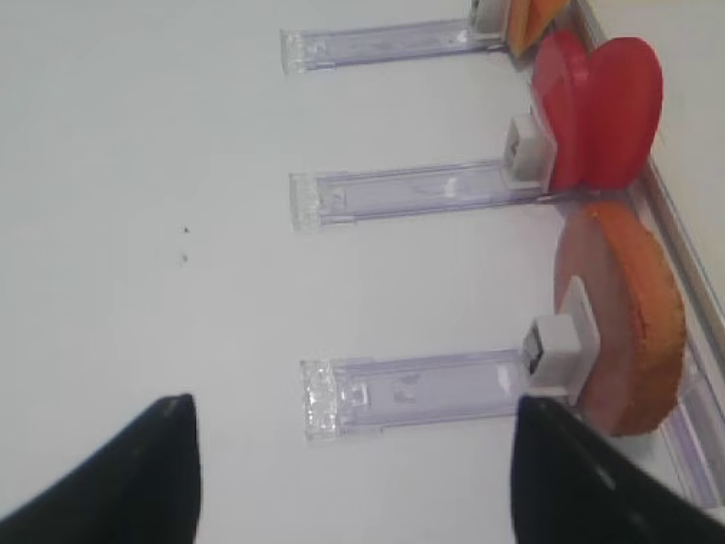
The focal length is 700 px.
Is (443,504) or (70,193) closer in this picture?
(443,504)

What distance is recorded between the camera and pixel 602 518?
0.083m

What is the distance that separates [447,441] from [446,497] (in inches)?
1.00

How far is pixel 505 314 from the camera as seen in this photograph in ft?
1.198

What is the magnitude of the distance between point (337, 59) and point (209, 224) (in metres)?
0.162

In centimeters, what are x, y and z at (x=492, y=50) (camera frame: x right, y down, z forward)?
(8.9, -15.3, 48.4)

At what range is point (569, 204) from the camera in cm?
40.7

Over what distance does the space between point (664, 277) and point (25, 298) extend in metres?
0.317

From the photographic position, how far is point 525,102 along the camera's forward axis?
45.4cm

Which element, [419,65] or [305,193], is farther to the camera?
[419,65]

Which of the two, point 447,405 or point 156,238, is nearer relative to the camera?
point 447,405

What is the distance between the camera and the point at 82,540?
7.5 cm

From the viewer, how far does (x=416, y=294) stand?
374mm

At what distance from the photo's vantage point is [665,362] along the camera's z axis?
255 millimetres

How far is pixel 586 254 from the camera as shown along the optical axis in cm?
29.2

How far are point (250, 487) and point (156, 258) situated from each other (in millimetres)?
145

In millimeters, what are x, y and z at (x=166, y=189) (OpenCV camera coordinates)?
(-119, -50, 423)

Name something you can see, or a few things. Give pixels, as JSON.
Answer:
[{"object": "clear holder strip", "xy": [420, 385]}]
